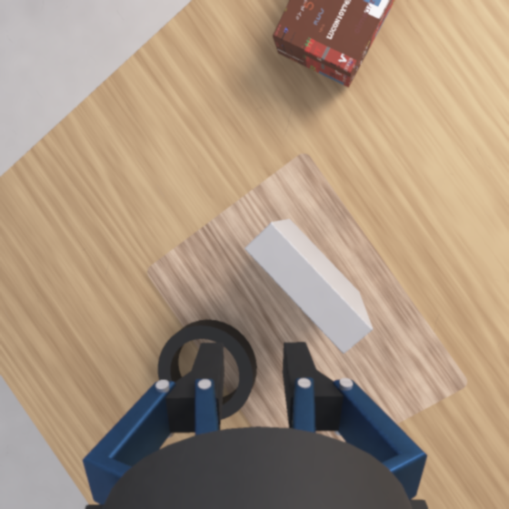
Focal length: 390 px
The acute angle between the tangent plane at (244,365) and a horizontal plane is 1 degree.
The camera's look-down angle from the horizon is 78 degrees.
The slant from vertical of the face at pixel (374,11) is 90 degrees.
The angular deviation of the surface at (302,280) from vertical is 90 degrees.
